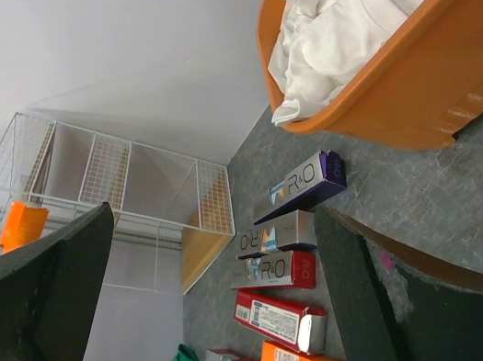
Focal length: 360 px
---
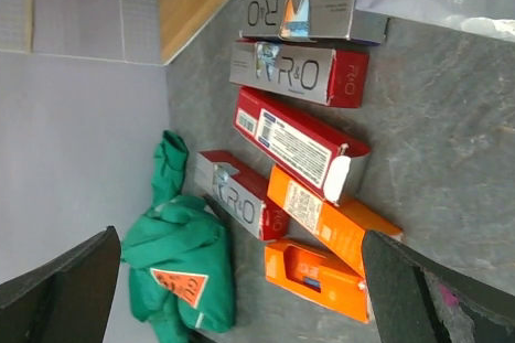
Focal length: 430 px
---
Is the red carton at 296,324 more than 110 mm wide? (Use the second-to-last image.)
no
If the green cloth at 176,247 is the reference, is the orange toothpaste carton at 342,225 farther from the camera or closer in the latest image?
closer
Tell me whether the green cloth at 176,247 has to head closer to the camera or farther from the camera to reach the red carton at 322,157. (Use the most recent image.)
closer
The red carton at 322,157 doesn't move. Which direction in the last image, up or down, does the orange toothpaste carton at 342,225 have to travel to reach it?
up
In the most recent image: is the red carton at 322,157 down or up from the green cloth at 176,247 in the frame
up
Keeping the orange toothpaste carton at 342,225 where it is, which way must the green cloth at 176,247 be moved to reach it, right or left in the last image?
right
